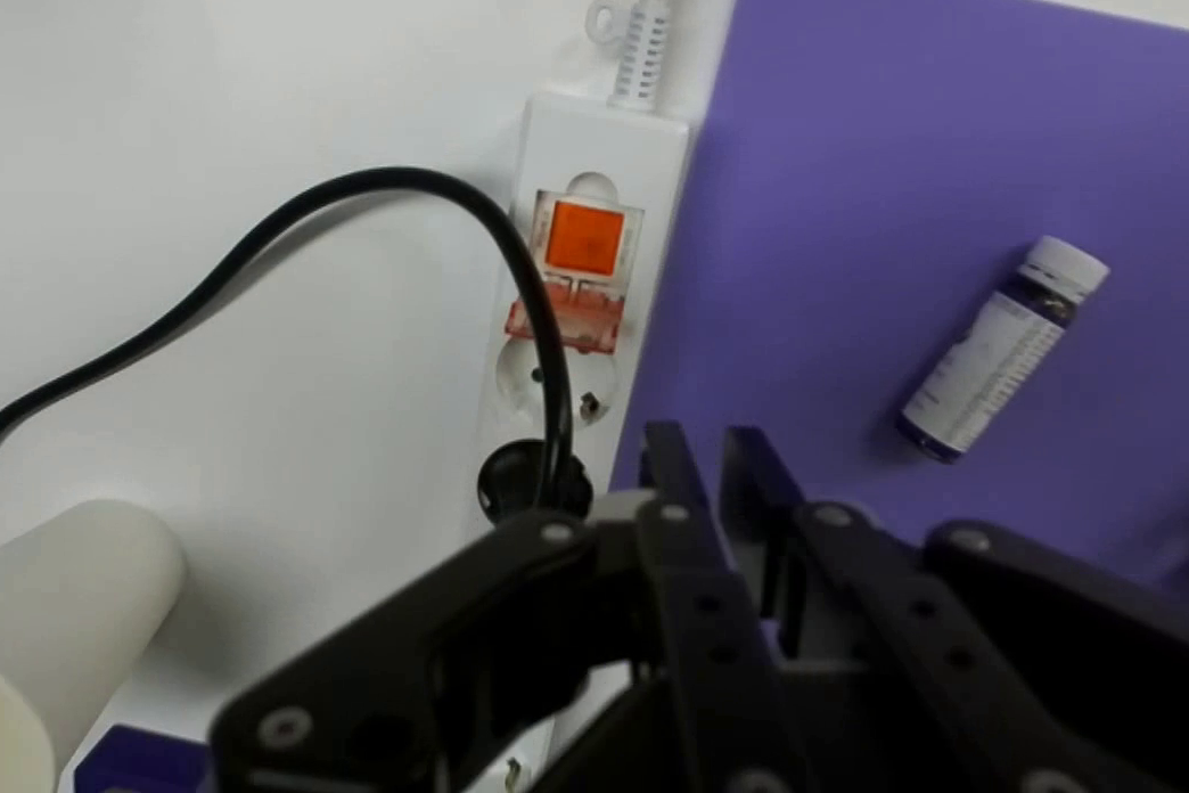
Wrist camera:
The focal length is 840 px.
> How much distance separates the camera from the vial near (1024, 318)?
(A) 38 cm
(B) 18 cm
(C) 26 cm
(C) 26 cm
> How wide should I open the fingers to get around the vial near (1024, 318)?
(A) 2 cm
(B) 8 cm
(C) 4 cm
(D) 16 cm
(A) 2 cm
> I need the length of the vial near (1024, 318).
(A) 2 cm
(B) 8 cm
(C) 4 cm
(B) 8 cm
